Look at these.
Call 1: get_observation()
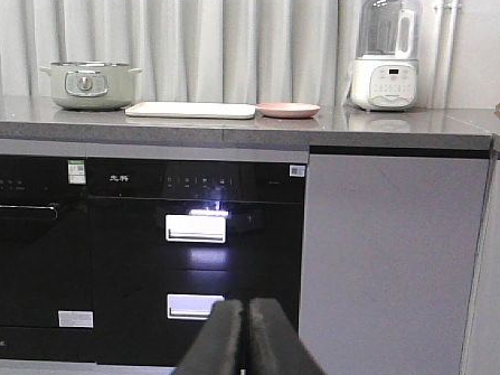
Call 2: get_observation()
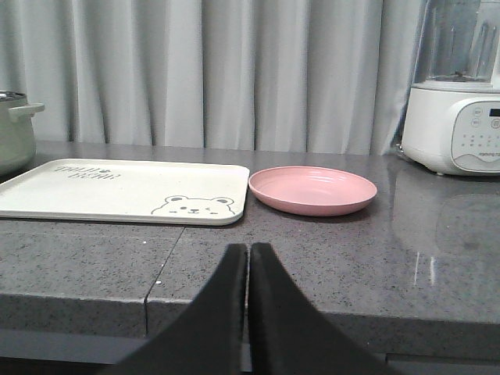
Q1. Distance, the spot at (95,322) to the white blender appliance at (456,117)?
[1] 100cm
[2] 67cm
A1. 2

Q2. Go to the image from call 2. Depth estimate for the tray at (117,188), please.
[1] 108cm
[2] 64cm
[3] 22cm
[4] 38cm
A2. 2

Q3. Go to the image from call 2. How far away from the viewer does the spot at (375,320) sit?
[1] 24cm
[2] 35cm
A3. 2

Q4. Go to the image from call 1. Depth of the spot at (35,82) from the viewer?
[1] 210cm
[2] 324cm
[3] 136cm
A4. 1

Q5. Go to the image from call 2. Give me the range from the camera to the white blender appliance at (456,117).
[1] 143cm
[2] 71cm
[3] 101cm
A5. 2

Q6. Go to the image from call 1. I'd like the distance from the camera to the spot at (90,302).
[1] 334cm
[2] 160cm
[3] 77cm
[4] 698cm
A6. 2

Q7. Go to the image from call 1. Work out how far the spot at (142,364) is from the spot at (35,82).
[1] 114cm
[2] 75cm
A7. 1

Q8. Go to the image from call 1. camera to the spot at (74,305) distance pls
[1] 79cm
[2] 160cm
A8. 2

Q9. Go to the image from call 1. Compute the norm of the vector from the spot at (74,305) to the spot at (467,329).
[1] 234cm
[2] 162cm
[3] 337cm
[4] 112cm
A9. 4

